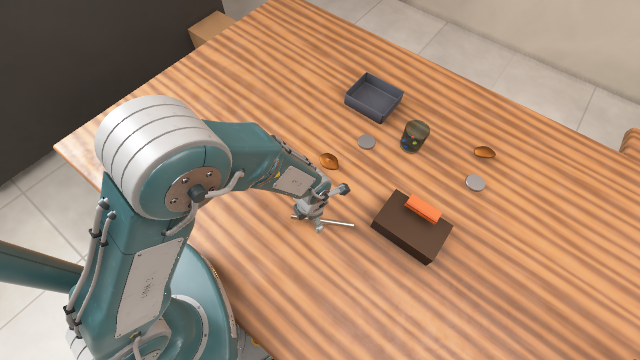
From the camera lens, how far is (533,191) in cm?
90.5

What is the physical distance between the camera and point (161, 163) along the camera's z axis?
23.9cm

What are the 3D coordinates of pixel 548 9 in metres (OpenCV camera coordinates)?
(1.576, -1.176, 2.031)

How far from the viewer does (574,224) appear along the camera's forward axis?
0.86m

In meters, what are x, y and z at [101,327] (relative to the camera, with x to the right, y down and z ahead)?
(-0.258, 0.174, 0.347)

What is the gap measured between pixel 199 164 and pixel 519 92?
8.205 ft

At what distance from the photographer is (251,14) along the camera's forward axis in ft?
4.26

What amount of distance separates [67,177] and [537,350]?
7.535 feet

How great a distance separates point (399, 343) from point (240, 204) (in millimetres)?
555

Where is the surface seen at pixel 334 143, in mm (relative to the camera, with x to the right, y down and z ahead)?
(48, -121, 977)

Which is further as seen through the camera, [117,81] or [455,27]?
[455,27]

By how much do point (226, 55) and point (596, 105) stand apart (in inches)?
98.24

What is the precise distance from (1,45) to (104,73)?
0.45 m

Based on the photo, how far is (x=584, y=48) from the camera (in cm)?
205.9

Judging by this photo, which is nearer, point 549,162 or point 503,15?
point 549,162

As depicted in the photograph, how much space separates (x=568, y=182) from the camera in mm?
922

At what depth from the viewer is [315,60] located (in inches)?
45.88

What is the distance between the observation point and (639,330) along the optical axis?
2.385 feet

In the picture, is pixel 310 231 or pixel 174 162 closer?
pixel 174 162

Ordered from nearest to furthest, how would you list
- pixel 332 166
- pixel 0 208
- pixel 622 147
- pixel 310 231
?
pixel 310 231 → pixel 332 166 → pixel 622 147 → pixel 0 208

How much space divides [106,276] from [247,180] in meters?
0.18

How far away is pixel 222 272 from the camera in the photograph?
77.5 centimetres

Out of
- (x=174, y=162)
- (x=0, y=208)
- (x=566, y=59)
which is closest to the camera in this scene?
(x=174, y=162)
